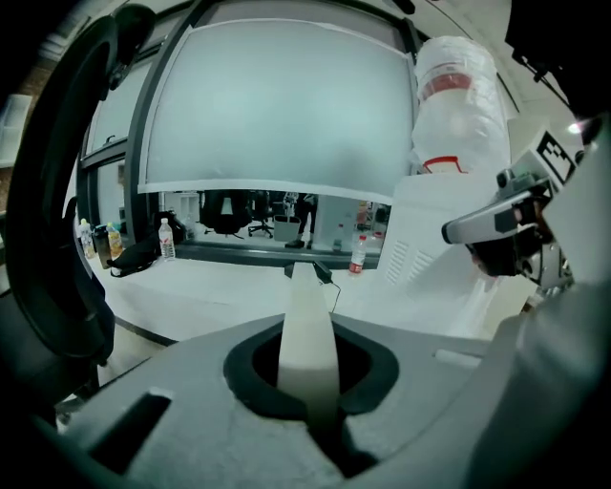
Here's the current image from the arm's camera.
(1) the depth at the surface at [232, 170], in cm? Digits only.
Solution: 62.8
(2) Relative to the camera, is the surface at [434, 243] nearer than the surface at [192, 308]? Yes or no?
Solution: yes
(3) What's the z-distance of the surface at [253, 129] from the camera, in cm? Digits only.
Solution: 58.1
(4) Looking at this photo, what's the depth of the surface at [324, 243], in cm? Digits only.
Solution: 99.3
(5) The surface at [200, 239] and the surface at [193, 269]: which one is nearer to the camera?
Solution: surface at [193, 269]
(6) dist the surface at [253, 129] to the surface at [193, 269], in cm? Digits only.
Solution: 74.0
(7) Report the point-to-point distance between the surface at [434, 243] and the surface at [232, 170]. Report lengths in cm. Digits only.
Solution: 82.5
